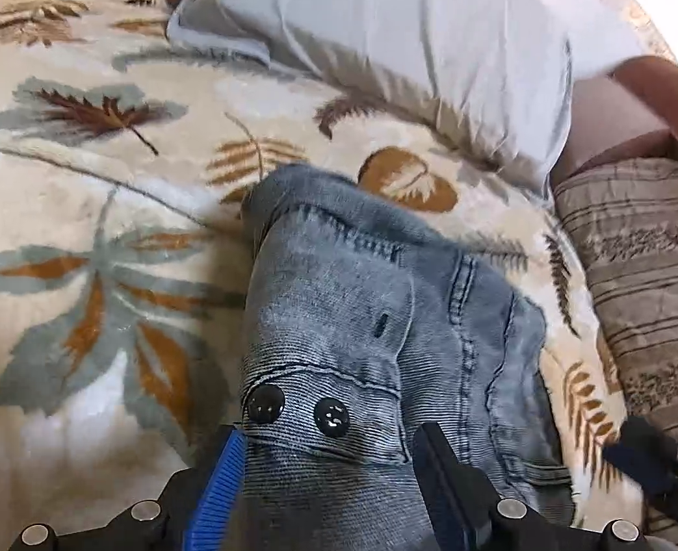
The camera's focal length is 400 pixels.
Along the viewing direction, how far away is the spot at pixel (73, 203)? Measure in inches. 9.1 inches
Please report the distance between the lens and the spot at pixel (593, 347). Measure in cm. 52.8 centimeters
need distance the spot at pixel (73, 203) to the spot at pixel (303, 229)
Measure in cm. 16.7 centimeters
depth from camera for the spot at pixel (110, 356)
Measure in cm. 18.9 centimeters
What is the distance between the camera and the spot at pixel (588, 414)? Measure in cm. 40.7 centimeters
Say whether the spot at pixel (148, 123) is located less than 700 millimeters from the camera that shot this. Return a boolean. true
